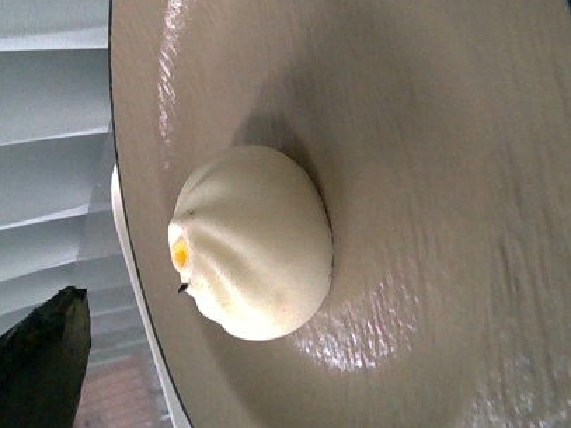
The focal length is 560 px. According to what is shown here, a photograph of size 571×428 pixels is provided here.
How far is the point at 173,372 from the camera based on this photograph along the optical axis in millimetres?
228

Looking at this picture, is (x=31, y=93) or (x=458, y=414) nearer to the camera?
(x=458, y=414)

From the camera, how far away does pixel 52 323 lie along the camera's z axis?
86 millimetres

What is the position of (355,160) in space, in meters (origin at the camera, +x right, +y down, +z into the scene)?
(0.017, -0.013, 0.136)

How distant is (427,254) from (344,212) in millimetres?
30

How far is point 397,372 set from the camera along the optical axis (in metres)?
0.14

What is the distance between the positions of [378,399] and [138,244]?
139mm

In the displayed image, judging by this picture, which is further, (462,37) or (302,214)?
(302,214)

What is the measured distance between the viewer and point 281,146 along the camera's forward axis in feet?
0.54

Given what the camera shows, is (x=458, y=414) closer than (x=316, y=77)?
Yes

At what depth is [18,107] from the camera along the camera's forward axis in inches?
16.54

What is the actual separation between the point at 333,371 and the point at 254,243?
45 mm

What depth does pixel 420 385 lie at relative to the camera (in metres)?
0.13

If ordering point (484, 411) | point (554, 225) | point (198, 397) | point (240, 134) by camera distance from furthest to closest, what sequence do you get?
point (198, 397), point (240, 134), point (484, 411), point (554, 225)

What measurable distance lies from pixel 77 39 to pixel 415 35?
31.8 centimetres

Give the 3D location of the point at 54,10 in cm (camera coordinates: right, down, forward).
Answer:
(-14.3, -12.6, 33.1)

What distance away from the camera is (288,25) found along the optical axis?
0.15m

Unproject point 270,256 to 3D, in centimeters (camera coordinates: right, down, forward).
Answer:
(-0.4, 1.1, 14.3)

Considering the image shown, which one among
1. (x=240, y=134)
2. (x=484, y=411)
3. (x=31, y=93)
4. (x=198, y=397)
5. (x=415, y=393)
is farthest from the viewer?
(x=31, y=93)

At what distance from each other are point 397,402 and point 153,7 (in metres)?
0.15

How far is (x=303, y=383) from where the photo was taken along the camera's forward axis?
17.1cm

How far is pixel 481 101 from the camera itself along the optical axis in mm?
90

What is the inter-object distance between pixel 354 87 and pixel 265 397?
0.11m
